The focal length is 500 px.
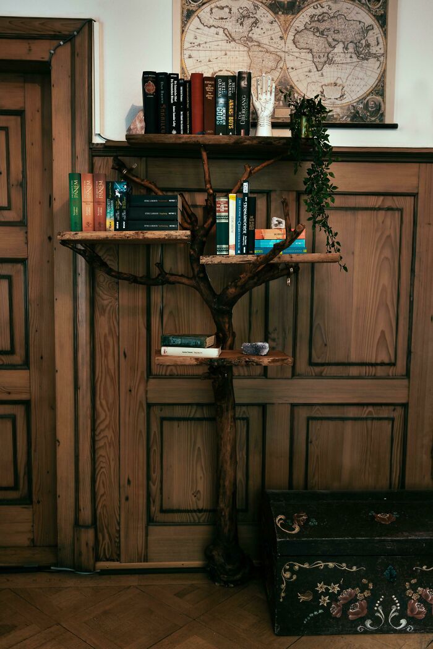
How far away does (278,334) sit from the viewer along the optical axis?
7.37 feet

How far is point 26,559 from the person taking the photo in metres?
2.35

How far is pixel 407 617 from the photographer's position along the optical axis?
1909mm

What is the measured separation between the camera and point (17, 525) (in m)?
2.38

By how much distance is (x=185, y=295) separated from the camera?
7.28 feet

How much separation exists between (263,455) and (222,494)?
274mm

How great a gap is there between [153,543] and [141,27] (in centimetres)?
225

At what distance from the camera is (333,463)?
232cm

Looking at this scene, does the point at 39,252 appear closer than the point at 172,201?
No

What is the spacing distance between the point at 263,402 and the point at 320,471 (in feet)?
1.40

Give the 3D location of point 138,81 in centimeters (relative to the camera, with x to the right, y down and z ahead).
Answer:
(-33, -101, 210)

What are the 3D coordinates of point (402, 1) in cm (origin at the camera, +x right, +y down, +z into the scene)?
(79, -137, 214)

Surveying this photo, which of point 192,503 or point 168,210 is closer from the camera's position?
point 168,210

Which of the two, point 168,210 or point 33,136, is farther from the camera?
point 33,136

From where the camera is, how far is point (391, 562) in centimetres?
188

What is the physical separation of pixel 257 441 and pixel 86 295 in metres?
1.00

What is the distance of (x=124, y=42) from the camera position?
6.86 feet

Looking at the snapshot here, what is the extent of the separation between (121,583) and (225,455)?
2.44 ft

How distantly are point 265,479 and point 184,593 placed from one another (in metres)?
0.59

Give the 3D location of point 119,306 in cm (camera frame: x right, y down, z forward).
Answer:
(-42, -8, 220)

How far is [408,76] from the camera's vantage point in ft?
7.09
